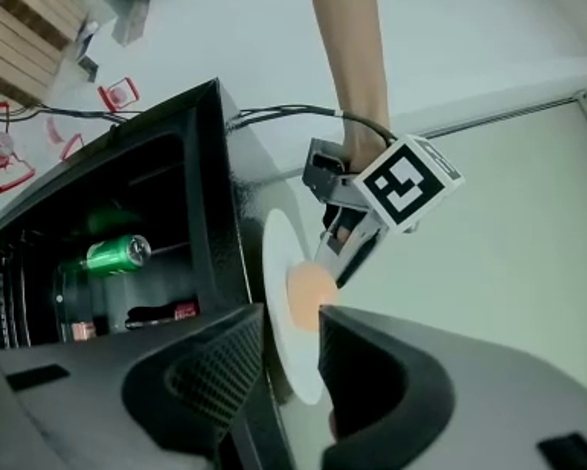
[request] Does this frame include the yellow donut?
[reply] no
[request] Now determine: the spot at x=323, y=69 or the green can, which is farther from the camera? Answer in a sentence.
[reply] Checking the spot at x=323, y=69 against the green can, the farther from the camera turns out to be the spot at x=323, y=69.
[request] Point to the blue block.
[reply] I can't find the blue block in this picture.
